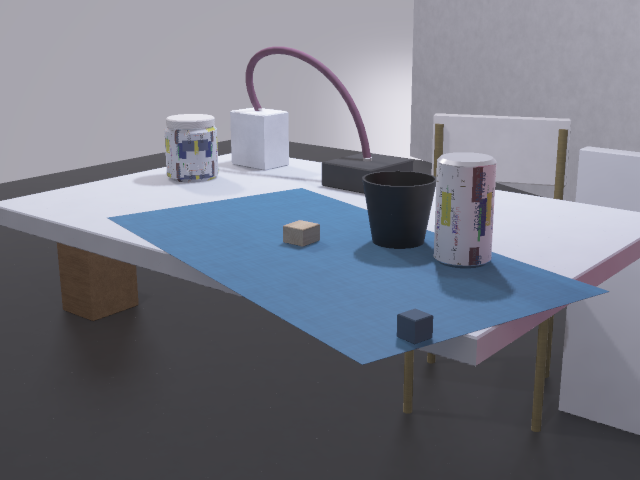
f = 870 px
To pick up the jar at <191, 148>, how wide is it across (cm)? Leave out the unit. 8.4
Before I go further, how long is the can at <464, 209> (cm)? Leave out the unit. 13.1
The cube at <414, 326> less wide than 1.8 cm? no
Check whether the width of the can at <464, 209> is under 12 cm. yes
